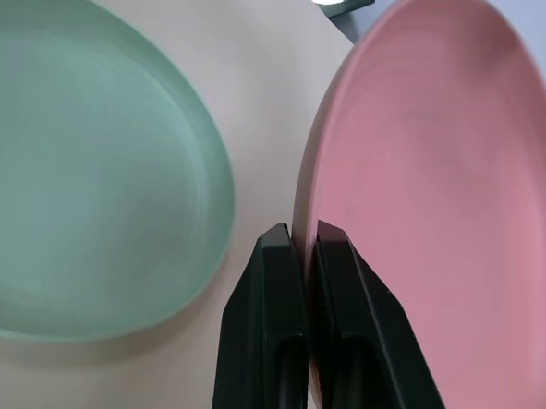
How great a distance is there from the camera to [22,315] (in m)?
0.14

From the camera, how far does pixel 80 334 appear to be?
152 mm

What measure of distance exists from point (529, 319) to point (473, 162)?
8.5 cm

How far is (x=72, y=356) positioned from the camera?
15.2 cm

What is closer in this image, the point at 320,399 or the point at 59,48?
the point at 320,399

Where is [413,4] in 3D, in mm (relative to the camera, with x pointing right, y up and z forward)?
(45, 64, 116)

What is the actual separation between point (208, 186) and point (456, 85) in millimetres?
152

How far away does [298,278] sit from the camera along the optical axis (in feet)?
0.23

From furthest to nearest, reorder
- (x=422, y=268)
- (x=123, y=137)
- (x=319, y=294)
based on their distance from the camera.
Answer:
1. (x=123, y=137)
2. (x=422, y=268)
3. (x=319, y=294)

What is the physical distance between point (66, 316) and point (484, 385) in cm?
18.2

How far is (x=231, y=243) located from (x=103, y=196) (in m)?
0.09

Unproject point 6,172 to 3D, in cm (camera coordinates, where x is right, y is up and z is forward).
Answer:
(-11.9, 1.4, 15.7)

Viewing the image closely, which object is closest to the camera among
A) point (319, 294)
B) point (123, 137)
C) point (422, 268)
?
point (319, 294)

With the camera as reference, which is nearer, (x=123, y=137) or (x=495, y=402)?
(x=495, y=402)

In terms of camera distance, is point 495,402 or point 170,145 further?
point 170,145

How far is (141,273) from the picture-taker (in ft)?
0.61

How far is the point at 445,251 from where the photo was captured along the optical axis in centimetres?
16.3

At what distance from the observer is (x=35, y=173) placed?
0.17 metres

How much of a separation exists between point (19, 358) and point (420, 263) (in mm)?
163

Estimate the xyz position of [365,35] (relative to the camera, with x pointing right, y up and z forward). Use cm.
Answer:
(2.5, 4.6, 9.8)

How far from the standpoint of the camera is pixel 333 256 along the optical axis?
3.00 inches

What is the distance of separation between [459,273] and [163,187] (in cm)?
16.5

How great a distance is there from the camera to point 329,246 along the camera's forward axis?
0.08 metres
